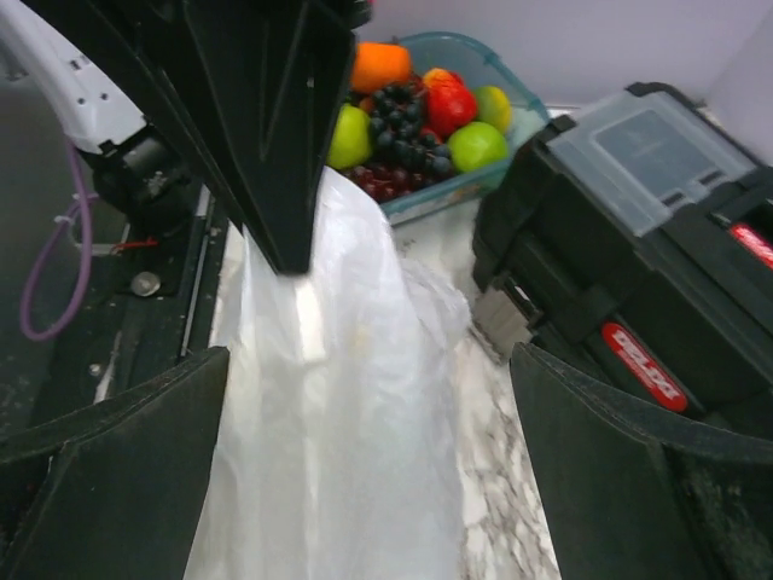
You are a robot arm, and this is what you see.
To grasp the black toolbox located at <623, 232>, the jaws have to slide right.
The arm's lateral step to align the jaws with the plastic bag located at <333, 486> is 1.1 centimeters to the left.
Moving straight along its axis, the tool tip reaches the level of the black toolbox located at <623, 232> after 16.9 centimeters.
